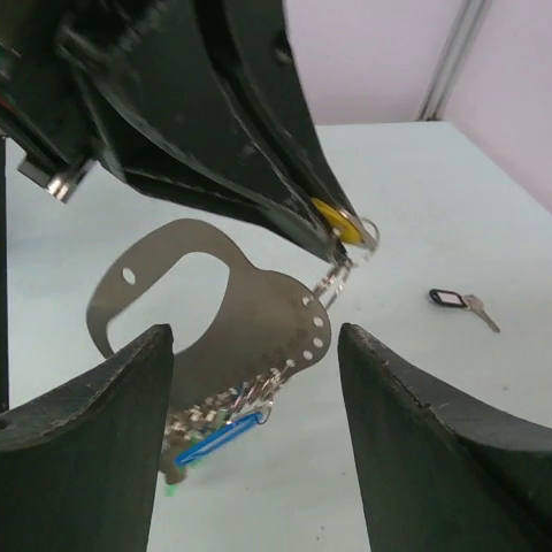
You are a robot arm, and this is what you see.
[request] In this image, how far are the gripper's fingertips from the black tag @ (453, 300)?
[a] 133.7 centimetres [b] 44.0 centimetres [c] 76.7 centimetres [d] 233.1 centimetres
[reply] [b]
